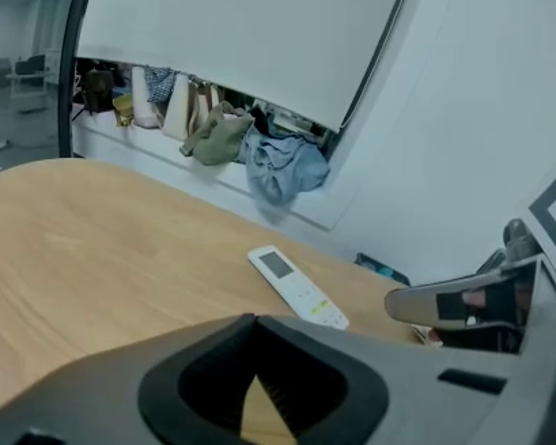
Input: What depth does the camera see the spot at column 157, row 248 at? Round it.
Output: Looks like 24 cm.
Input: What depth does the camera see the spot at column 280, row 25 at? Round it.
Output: Looks like 62 cm.
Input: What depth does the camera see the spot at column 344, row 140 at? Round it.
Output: Looks like 78 cm.
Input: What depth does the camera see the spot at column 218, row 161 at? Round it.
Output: Looks like 68 cm.
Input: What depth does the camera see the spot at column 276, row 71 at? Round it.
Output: Looks like 72 cm.
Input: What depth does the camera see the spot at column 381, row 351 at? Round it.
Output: Looks like 7 cm.
